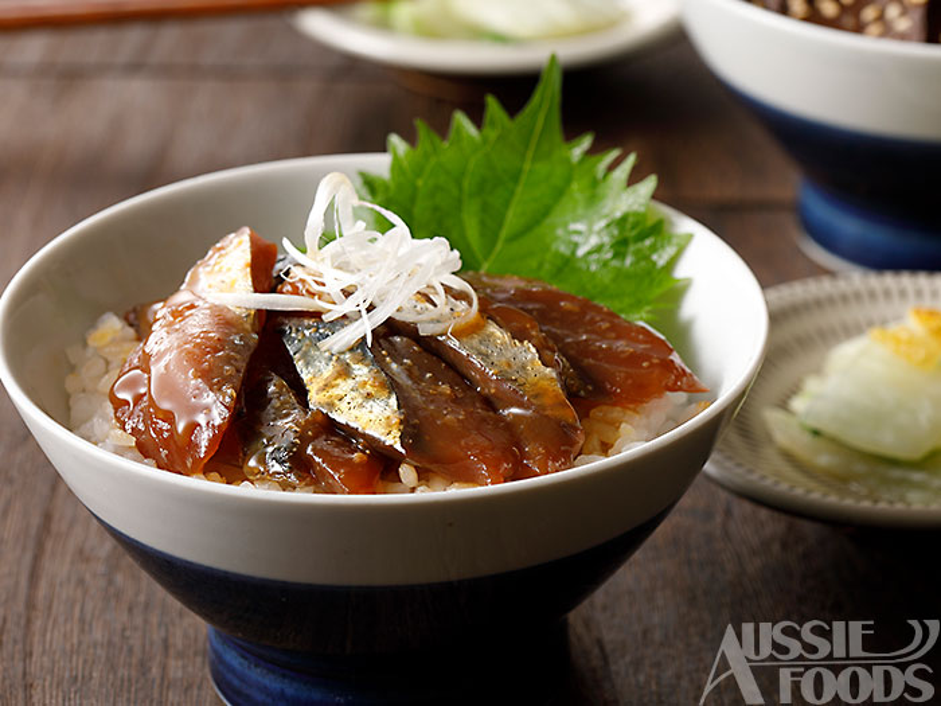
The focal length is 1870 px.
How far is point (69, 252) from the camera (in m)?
0.326
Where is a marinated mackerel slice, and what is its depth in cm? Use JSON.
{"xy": [194, 358], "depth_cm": 29.3}
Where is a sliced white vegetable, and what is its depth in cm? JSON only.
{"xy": [370, 272], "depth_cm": 30.7}
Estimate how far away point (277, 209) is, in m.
0.353
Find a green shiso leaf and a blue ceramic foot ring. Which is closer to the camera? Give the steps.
Green shiso leaf: at (535, 203), depth ≈ 36.7 cm
Blue ceramic foot ring: at (389, 673), depth ≈ 29.4 cm
Compare the depths: 29.4 < 36.7
Answer: blue ceramic foot ring
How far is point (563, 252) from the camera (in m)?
0.362
